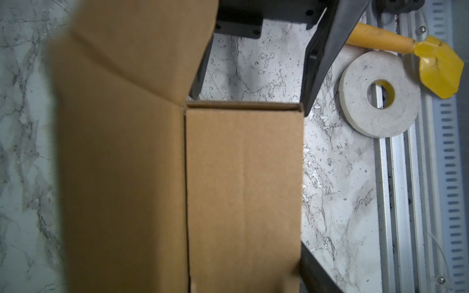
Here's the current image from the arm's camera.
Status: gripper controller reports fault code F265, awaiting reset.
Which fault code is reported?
F265

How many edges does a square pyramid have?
Eight edges

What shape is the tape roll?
It is a round ring with a hole in the middle.

For a straight-on approach to the white tape roll located at (379, 95), what lateral and vertical repositioning does the gripper need first?
Right: 213 millimeters; up: 46 millimeters

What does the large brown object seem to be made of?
Cardboard

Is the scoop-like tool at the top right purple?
No, it's yellow.

